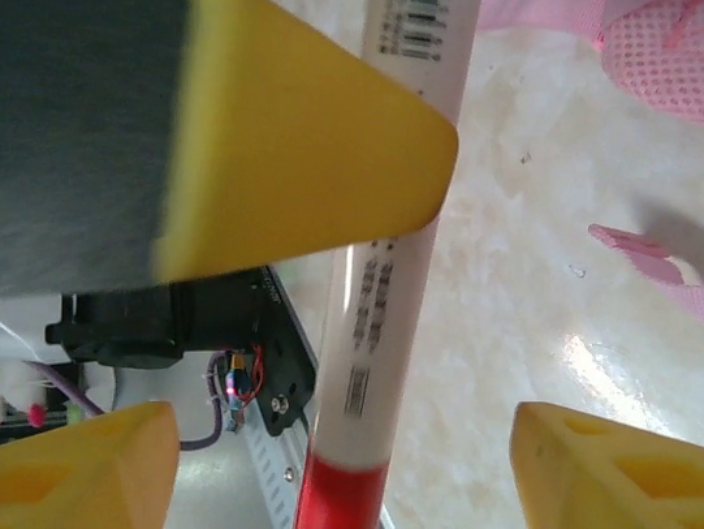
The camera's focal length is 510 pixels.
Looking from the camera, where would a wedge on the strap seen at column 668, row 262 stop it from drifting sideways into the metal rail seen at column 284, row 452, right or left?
left
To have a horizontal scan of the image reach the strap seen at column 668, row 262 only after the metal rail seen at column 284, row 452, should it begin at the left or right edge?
left
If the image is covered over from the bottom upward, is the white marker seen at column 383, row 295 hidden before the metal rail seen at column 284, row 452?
no
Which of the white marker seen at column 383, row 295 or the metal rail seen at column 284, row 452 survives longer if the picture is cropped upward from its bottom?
the white marker
